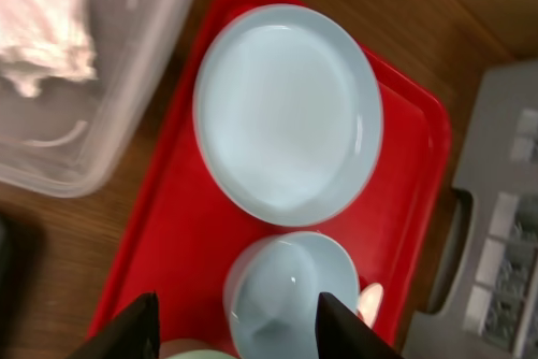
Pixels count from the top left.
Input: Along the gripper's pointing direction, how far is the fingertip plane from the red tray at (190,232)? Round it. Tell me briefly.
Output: Roughly 17 cm ahead of the tips.
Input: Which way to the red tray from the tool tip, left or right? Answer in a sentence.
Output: I'm going with left.
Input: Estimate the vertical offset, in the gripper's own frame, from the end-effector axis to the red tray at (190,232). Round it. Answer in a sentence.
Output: It's 9 cm down.
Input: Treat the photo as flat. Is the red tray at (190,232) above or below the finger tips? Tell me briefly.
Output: The red tray at (190,232) appears above the finger tips in the photo.
